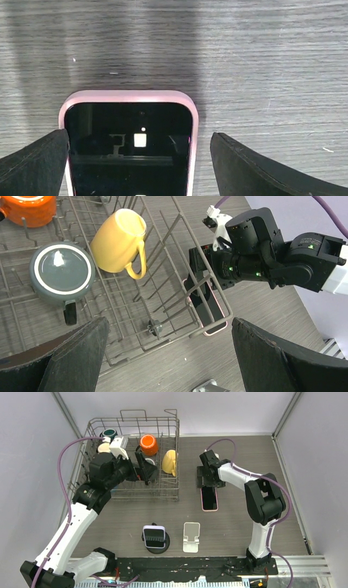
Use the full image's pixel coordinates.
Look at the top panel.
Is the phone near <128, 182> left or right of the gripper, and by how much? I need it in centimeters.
left 0.6 centimetres
